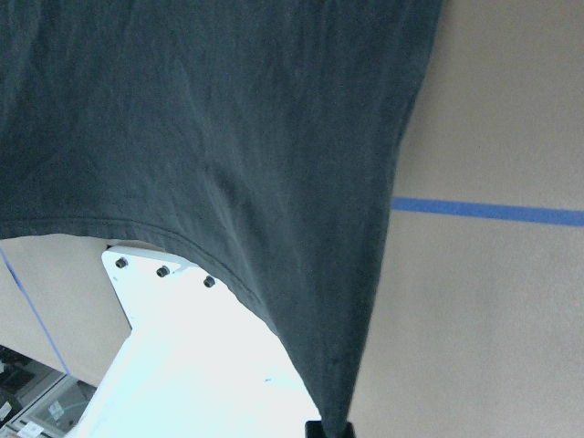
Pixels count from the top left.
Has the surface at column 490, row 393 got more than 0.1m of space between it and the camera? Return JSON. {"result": true}
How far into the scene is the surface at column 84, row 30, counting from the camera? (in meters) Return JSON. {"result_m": 0.33}
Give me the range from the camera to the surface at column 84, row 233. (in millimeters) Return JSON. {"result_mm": 424}
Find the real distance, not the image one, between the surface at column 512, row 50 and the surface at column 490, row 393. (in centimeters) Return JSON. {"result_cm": 25}
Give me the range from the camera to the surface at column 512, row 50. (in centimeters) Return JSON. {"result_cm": 21}
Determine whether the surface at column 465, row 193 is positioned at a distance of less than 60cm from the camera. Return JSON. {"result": true}
